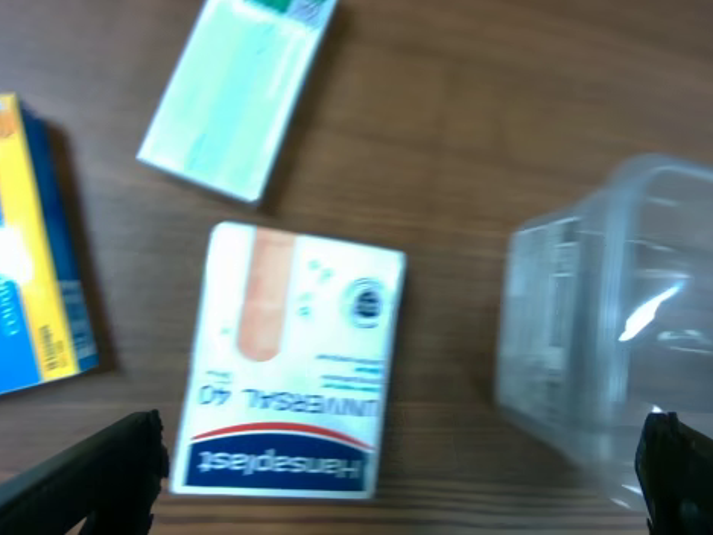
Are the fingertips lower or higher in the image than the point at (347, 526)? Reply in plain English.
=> In the image, the fingertips appear higher than the point at (347, 526).
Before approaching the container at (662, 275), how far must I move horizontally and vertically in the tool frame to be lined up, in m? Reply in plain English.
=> Move the gripper 0.159 meters right and 0.068 meters down.
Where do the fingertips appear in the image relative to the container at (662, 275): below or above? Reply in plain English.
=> In the image, the fingertips are below the container at (662, 275).
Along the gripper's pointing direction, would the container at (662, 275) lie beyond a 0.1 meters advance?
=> Yes
